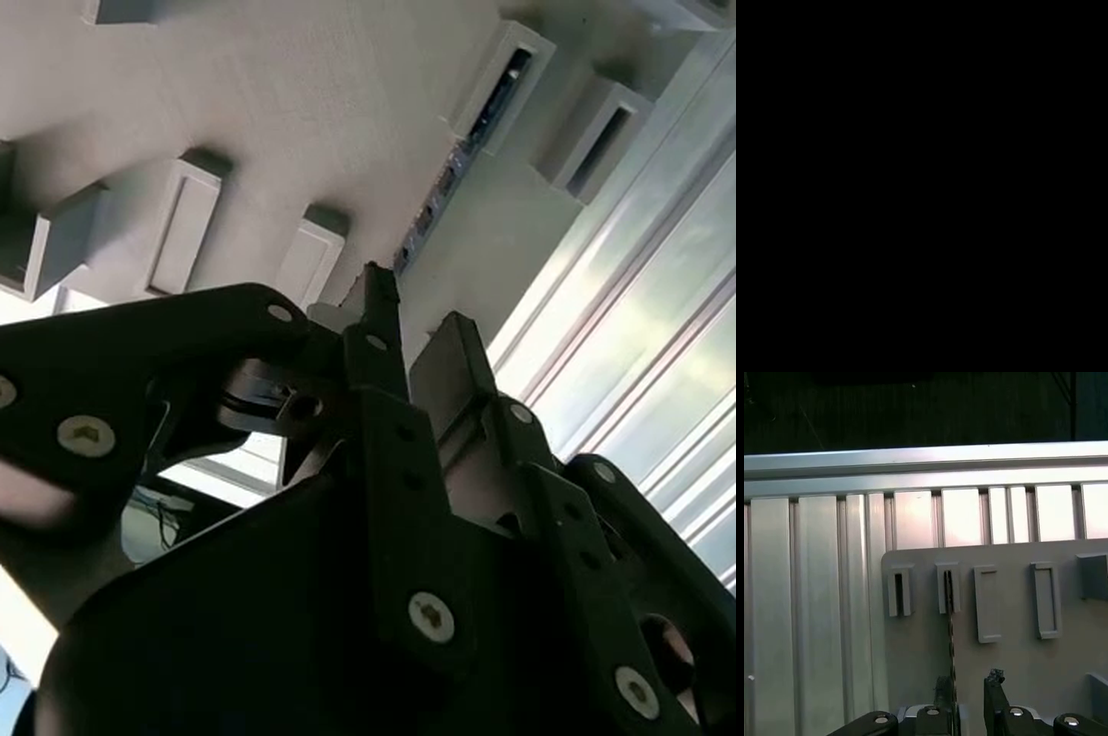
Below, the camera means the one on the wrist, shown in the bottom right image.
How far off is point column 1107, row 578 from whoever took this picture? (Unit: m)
It's 0.20 meters away.
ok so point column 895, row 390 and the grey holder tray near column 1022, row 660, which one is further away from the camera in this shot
Point column 895, row 390 is deeper.
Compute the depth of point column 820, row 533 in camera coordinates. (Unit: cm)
Roughly 25 centimeters from the viewpoint.
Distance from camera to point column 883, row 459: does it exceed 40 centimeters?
No.
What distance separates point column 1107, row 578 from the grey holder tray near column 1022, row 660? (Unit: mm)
91 millimeters
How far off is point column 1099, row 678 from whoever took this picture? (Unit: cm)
22 centimeters, roughly.
